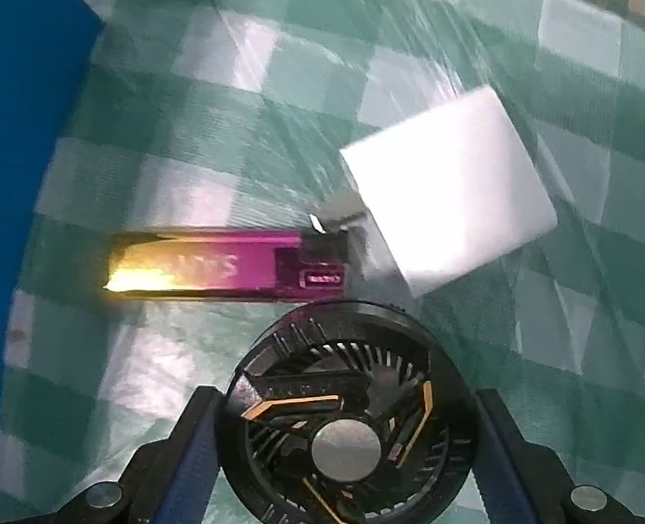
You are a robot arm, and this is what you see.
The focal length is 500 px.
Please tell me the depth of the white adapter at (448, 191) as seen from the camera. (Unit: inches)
It's 5 in away.
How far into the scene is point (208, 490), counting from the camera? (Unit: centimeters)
Somewhere near 10 cm.
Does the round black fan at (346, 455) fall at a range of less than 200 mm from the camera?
yes
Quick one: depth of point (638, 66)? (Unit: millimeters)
157 mm.
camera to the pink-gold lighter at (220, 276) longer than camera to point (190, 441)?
yes
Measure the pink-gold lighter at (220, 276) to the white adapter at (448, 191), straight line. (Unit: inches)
Roughly 3 in.
